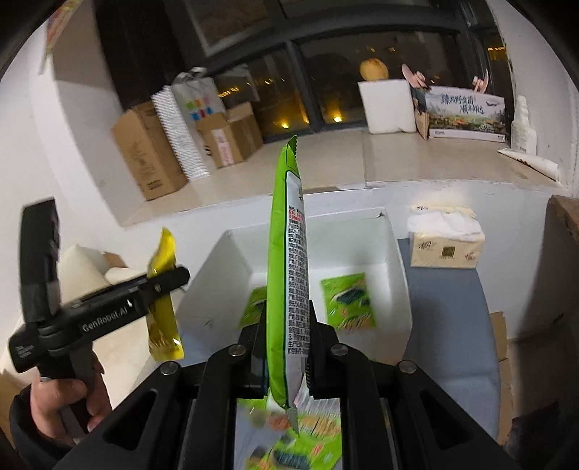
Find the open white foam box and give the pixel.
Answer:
(393, 253)

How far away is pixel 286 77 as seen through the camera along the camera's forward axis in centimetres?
69.9

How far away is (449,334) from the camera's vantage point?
9.37 inches

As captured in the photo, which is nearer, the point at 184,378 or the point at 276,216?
the point at 184,378

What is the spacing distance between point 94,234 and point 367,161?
131.8 cm

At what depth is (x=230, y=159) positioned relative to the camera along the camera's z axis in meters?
0.762

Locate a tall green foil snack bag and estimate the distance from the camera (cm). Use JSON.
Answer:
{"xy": [286, 268], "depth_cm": 8.4}

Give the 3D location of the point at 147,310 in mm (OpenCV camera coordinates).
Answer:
(-94, 41, 127)

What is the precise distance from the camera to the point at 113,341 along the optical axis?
2.530 feet

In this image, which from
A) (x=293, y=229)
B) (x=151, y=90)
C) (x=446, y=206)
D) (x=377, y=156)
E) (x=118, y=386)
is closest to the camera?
(x=293, y=229)

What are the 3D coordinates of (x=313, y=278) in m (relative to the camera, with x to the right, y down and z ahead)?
(0.051, 0.051, 0.399)

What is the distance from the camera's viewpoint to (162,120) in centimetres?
62.8

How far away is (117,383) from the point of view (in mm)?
579

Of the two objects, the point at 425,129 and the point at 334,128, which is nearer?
the point at 425,129

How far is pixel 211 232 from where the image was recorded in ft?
1.885

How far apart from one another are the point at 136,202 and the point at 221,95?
0.616 metres

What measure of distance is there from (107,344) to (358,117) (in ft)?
5.059

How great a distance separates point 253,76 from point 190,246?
744mm

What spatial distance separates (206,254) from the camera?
649 millimetres
